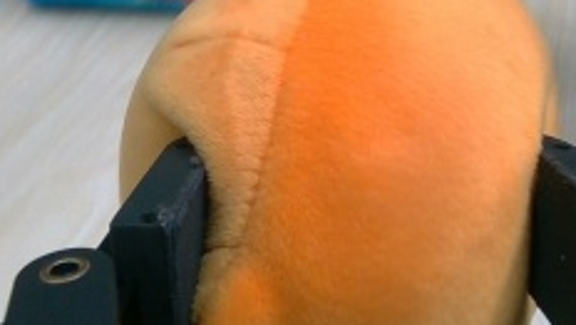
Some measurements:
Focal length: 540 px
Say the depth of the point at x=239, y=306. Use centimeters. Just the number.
7.3
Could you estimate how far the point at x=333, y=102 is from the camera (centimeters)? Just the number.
7.4
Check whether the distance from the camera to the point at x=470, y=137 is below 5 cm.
No
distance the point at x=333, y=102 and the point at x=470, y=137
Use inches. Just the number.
0.8
